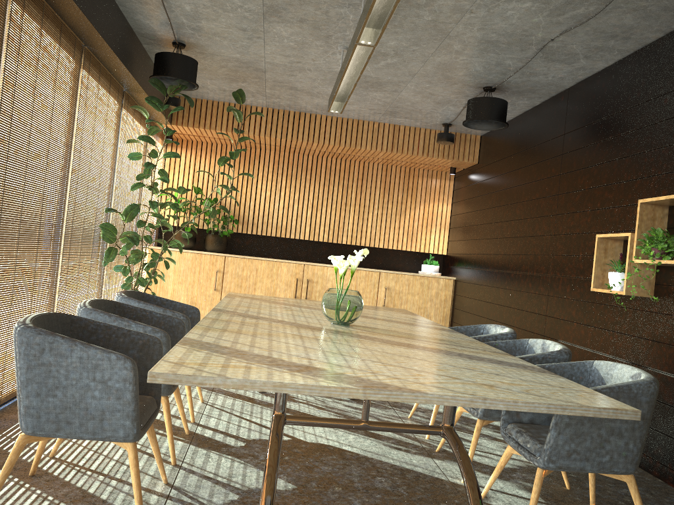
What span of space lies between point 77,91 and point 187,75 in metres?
1.24

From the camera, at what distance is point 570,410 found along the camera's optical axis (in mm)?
2168

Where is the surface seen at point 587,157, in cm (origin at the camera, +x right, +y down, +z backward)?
(249, -95, -581)

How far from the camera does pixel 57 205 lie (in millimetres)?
5060

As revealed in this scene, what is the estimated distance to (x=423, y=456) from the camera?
429 centimetres

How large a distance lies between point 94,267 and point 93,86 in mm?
1918

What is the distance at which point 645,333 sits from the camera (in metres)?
4.65

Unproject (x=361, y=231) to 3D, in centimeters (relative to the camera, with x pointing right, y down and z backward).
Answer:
(43, -37, -1013)

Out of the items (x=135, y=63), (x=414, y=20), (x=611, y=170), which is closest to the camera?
(x=414, y=20)

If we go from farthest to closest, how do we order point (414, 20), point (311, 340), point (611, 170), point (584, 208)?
1. point (584, 208)
2. point (611, 170)
3. point (414, 20)
4. point (311, 340)

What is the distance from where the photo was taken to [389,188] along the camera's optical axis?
1019 cm

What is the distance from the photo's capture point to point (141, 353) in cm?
330

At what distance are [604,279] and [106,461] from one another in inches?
163

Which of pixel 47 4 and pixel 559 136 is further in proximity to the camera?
pixel 559 136

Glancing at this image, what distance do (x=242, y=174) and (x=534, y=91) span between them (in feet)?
11.6

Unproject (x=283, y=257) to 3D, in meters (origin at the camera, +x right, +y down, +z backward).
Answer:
(-0.92, 0.08, -9.98)

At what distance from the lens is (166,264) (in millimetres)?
7124

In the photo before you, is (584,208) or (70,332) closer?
(70,332)

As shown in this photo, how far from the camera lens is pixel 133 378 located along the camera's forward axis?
2.69m

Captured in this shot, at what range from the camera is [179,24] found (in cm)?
570

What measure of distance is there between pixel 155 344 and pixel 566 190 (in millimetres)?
4621

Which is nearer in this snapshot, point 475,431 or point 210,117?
point 475,431

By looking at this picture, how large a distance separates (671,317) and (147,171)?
222 inches
